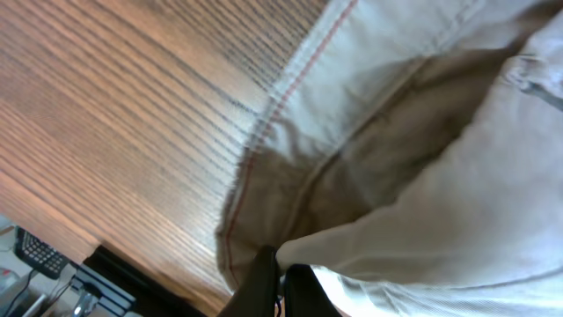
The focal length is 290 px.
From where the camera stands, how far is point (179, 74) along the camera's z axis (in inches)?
5.28

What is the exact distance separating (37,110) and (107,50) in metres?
0.078

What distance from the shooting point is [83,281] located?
23.4cm

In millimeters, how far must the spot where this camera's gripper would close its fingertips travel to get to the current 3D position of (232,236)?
93

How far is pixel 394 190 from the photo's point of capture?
129 millimetres

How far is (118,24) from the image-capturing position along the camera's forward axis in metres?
0.130

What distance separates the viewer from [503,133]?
0.104 m

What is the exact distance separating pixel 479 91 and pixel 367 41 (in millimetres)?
46

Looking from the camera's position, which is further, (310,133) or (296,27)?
(310,133)

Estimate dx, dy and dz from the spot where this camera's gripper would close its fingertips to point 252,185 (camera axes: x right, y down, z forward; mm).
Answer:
(-15, -20, 61)

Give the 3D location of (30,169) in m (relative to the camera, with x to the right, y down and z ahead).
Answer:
(-0.186, 0.008, 0.208)

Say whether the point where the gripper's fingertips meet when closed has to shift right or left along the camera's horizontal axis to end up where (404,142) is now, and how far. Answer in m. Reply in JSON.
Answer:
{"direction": "right", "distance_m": 0.052}

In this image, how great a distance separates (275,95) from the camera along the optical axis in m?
0.126

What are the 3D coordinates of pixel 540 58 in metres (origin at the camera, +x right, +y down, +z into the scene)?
(0.084, -0.033, 0.093)

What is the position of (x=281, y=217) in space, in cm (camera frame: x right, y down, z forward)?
(-0.1, 3.2, 15.5)

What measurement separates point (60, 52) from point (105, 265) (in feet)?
0.547

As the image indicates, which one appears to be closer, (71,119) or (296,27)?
(296,27)

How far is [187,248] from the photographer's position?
0.205 metres

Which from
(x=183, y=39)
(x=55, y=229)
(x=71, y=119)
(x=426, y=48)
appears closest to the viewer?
(x=426, y=48)

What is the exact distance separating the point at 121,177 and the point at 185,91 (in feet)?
0.281

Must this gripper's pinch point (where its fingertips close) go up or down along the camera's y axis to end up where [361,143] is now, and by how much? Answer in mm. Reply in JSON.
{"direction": "up", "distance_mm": 40}

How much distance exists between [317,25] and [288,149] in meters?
0.056

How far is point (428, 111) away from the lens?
11.3cm

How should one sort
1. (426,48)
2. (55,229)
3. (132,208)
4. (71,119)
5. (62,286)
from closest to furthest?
(426,48) < (71,119) < (132,208) < (55,229) < (62,286)

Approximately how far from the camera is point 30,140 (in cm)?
19.1

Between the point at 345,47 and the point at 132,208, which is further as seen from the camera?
the point at 132,208

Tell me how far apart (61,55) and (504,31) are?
19.7 centimetres
